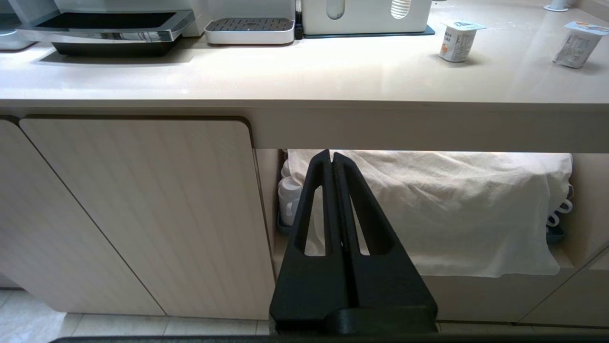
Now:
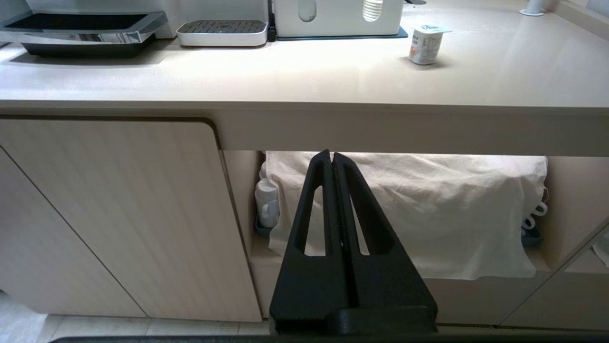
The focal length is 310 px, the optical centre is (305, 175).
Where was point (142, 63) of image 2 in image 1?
[172, 62]
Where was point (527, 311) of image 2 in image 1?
[547, 309]
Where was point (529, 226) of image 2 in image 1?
[553, 223]
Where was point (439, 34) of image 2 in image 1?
[473, 31]
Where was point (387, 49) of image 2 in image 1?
[415, 47]
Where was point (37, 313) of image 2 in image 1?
[56, 311]
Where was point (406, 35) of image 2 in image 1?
[433, 32]
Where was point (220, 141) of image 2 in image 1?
[253, 139]
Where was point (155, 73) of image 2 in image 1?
[183, 71]
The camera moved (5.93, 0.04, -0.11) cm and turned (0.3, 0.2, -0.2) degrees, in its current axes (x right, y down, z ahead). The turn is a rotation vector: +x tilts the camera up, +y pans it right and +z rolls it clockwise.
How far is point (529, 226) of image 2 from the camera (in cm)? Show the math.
Same point in image 1: (553, 223)
Lens distortion: small
With the camera's turn undone = (553, 223) rotated by (-0.3, -0.2, 0.2) degrees = (551, 225)
Shift in x = 551 - 529 = 22 px
Pixels from centre = 551 - 305 = 246 px
Depth = (focal length * move right - pixels from centre * move ahead) / shift = (310 * 5.93 - 246 * (-0.11)) / 22 = (1838.3 - (-27.06)) / 22 = 1865.36 / 22 = 84.8 cm
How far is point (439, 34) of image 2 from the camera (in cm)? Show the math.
Same point in image 1: (473, 31)
Lens distortion: small
With the camera's turn undone = (473, 31) rotated by (-0.3, -0.2, 0.2) degrees = (472, 34)
Shift in x = 472 - 439 = 33 px
Pixels from centre = 472 - 305 = 167 px
Depth = (focal length * move right - pixels from centre * move ahead) / shift = (310 * 5.93 - 167 * (-0.11)) / 33 = (1838.3 - (-18.37)) / 33 = 1856.67 / 33 = 56.3 cm
